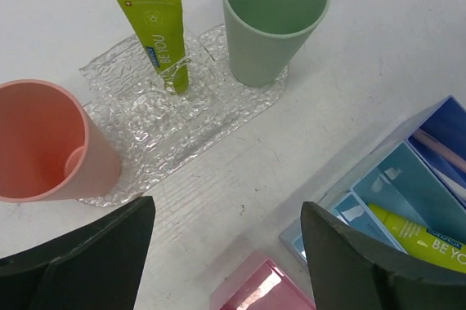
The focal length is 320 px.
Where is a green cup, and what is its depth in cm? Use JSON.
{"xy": [274, 7], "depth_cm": 32.2}
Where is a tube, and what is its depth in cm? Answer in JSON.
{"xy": [152, 11], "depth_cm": 23.0}
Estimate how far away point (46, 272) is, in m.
0.069
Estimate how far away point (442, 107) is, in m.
0.332
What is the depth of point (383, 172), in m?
0.369
